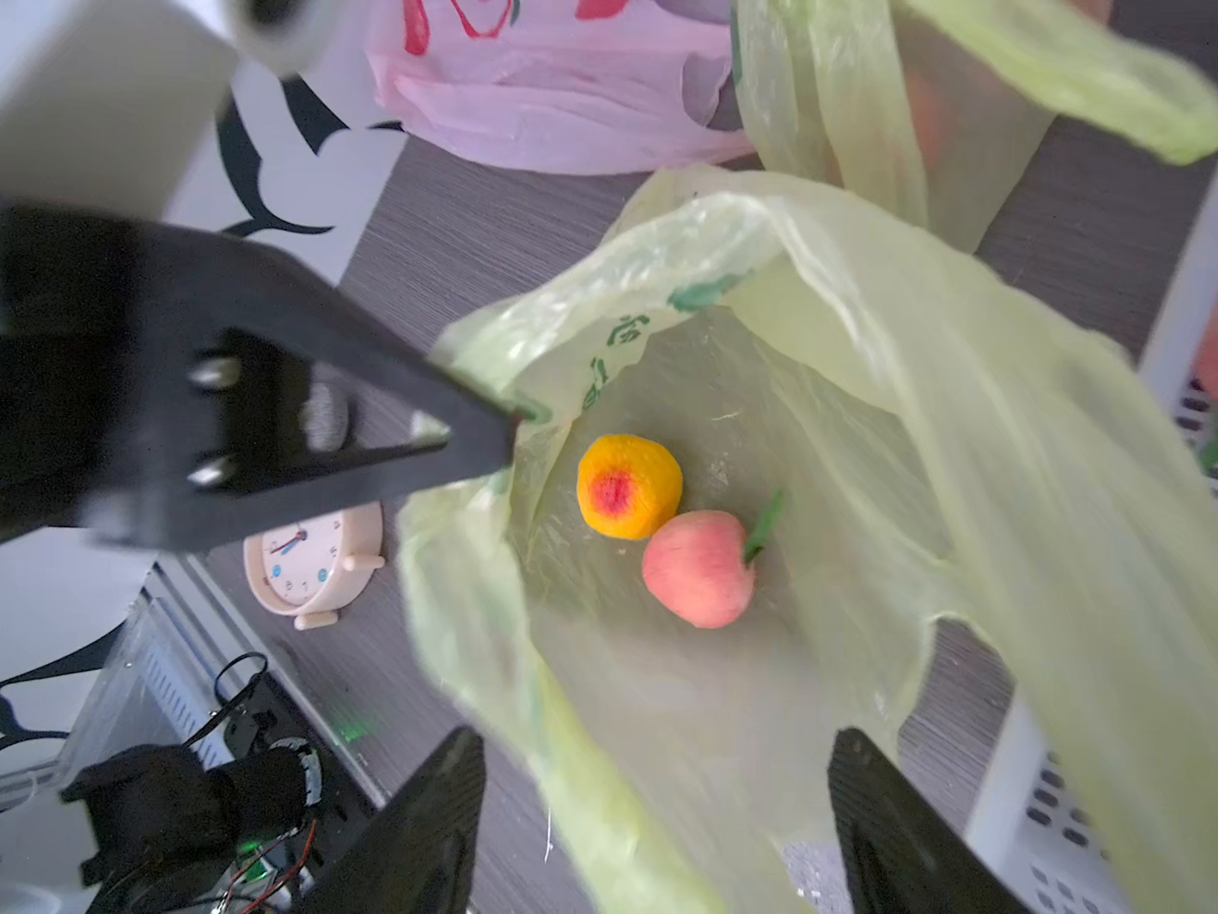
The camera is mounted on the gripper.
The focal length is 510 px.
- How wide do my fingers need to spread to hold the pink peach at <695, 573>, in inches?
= 2.3
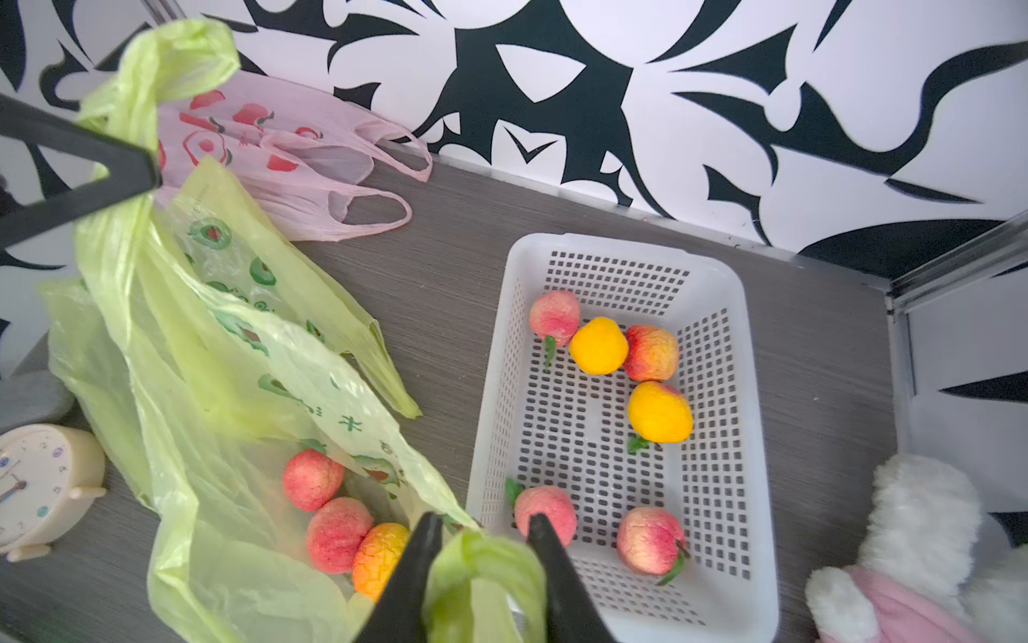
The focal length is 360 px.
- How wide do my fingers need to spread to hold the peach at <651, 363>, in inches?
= 2.2
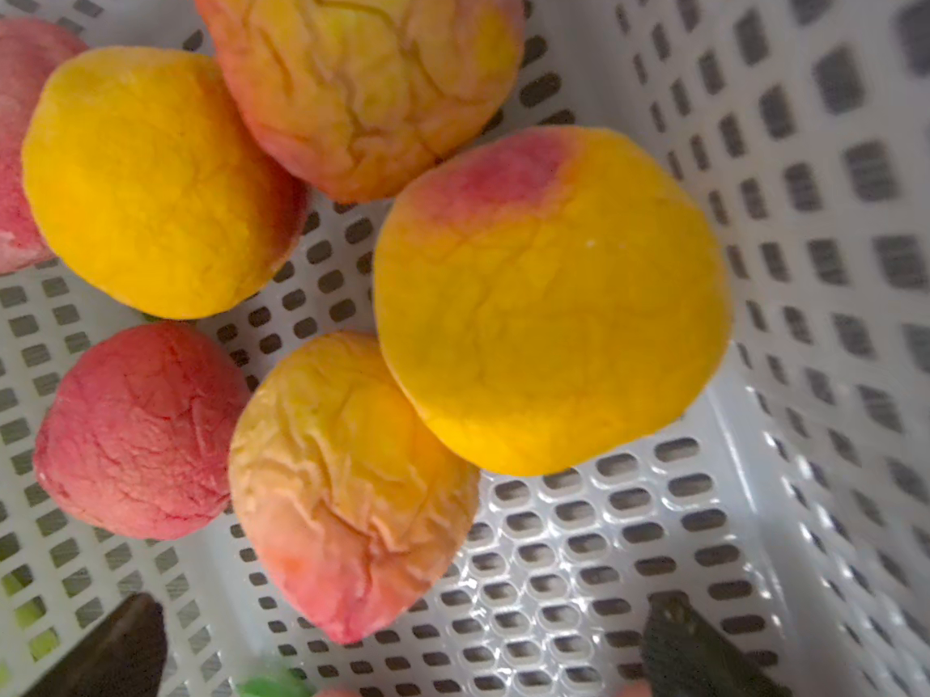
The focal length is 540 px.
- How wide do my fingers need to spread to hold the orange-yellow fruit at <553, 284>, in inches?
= 2.5
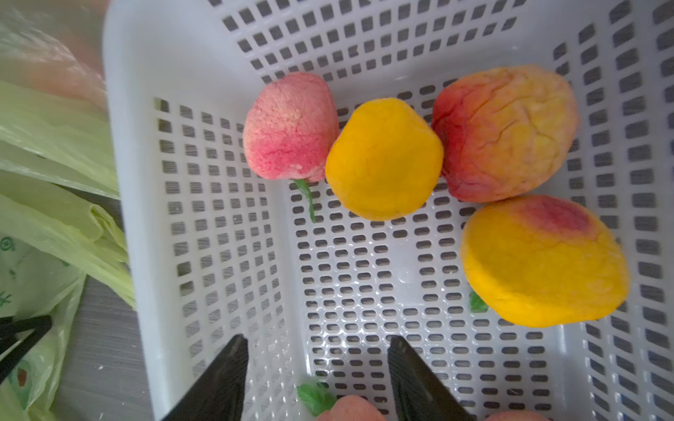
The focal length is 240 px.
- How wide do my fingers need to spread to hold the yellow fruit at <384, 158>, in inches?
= 2.2
